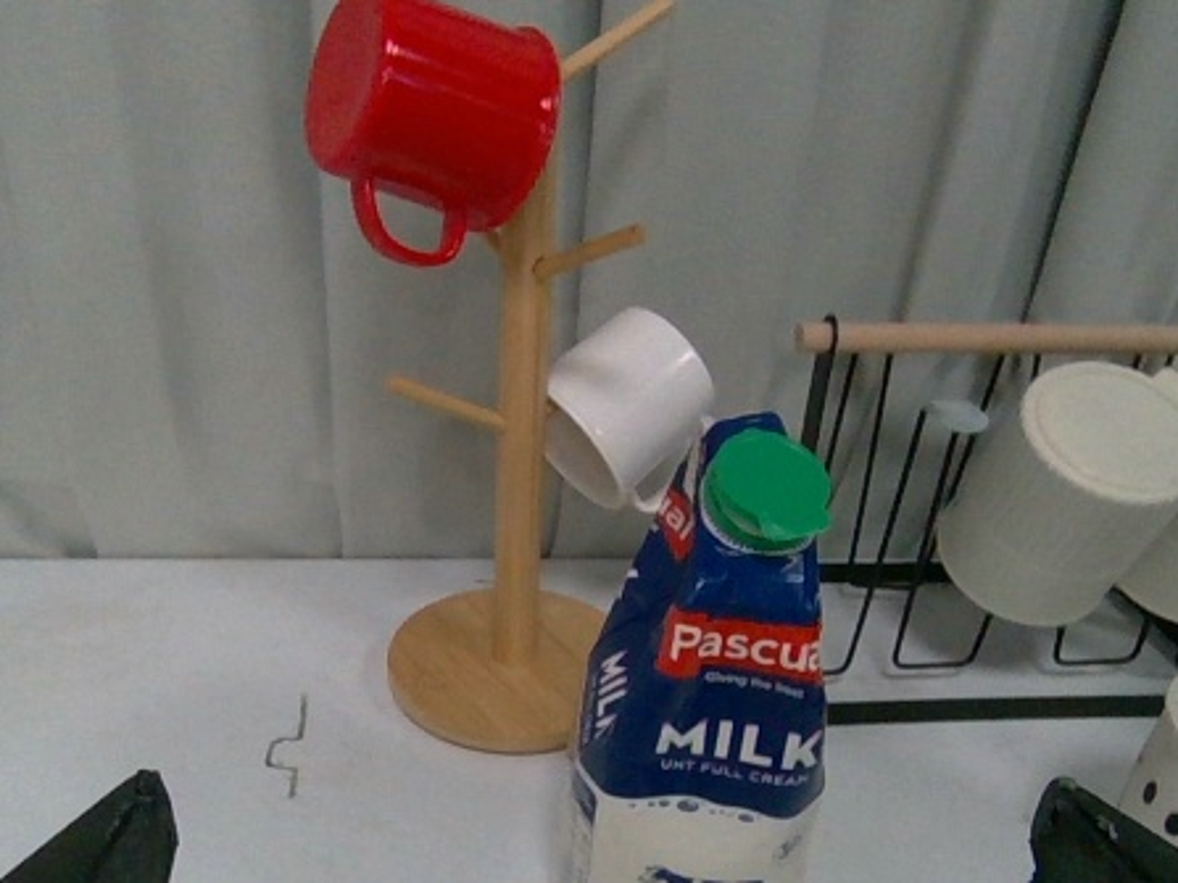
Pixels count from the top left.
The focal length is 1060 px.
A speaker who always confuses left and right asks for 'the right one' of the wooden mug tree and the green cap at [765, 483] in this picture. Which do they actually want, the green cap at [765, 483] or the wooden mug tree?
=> The wooden mug tree
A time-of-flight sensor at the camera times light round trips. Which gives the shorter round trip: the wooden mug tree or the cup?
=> The cup
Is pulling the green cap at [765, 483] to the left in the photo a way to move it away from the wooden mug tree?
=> No
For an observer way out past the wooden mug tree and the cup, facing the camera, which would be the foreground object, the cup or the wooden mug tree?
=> The wooden mug tree
